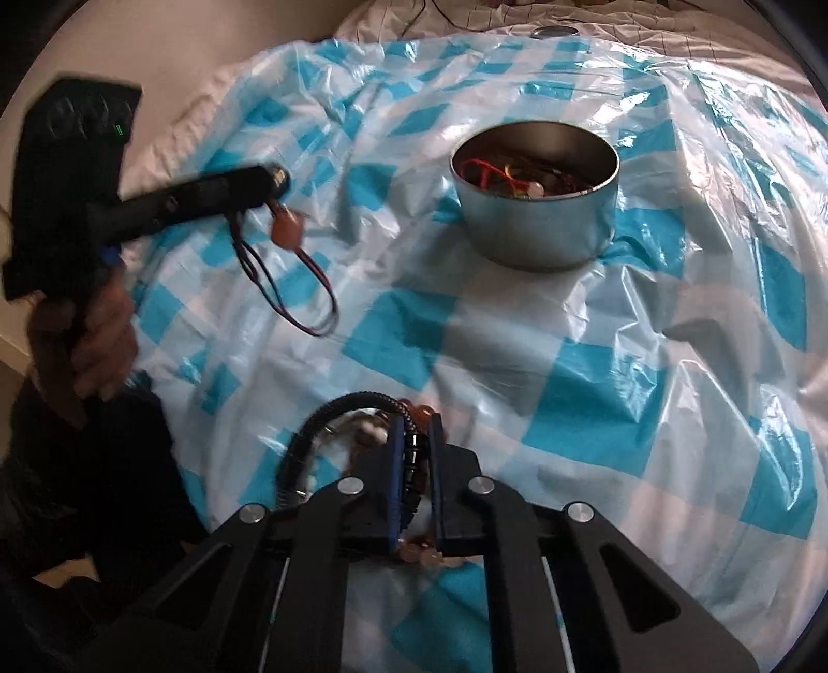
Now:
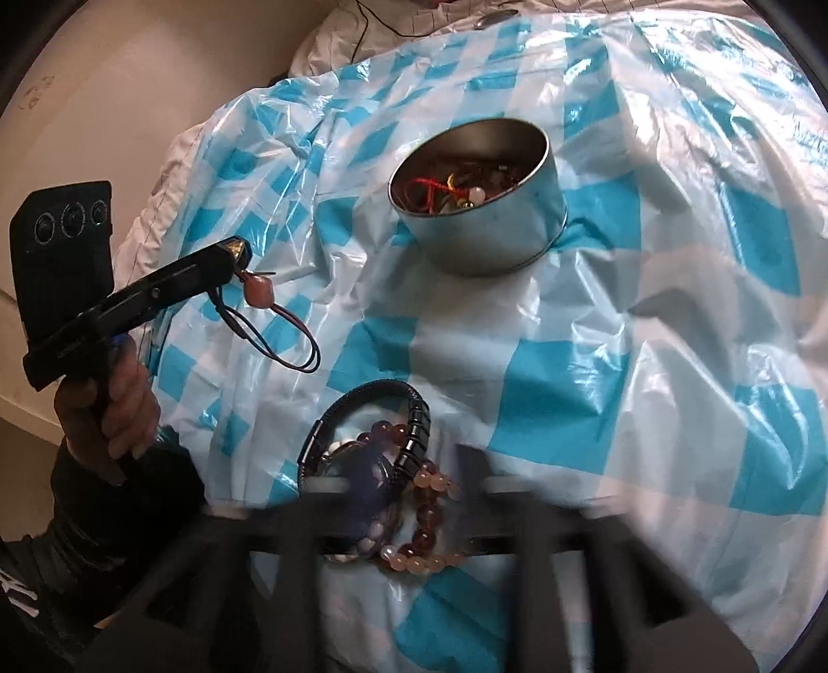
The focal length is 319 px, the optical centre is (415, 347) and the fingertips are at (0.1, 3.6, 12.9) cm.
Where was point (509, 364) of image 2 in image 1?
[555, 360]
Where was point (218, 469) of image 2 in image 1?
[195, 426]
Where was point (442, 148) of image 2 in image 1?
[503, 138]
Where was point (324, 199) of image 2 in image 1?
[359, 161]
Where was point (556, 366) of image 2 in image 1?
[599, 370]
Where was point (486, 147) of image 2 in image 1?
[547, 148]
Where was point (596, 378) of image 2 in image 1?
[634, 388]
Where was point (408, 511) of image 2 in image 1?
[424, 503]
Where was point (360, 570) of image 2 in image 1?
[361, 561]
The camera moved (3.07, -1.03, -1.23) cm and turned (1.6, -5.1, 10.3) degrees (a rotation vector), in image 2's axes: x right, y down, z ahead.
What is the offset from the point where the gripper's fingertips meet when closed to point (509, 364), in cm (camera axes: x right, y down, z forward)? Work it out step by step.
Same point in image 1: (555, 360)
Lens distortion: small
With the camera's turn undone = (555, 360) rotated by (-1.6, 5.1, -10.3) degrees = (591, 341)
Parallax in x = 591 - 509 = 82 px
Pixels from centre = 591 - 415 = 176 px
Depth = (focal length * move right - pixels from centre * move ahead) / parallax = (319 * 3.07 - 176 * (-1.23)) / 82 = (979.33 - (-216.48)) / 82 = 1195.81 / 82 = 14.6 cm
Right of the camera = (x - centre x) * depth / focal length = (509 - 415) * 14.6 / 319 = 4.3 cm
Down from the camera = (y - centre y) * depth / focal length = (364 - 347) * 14.6 / 319 = 0.8 cm
From the fingertips = (right, down, depth) - fingertips = (4.3, 0.8, 14.6) - (0.1, 3.6, 12.9) = (4.2, -2.8, 1.7) cm
Is that point where the fingertips would close? no
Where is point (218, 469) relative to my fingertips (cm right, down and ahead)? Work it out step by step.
Same point in image 1: (195, 426)
Lens distortion: too large to triangulate
Estimated depth ≈ 21.8 cm
Right of the camera ≈ -16.8 cm
Down from the camera ≈ 10.4 cm
From the fingertips = (right, down, depth) - fingertips = (-16.8, 10.4, 21.8) - (0.1, 3.6, 12.9) = (-16.9, 6.8, 8.9) cm
Is that point where the fingertips would close? no
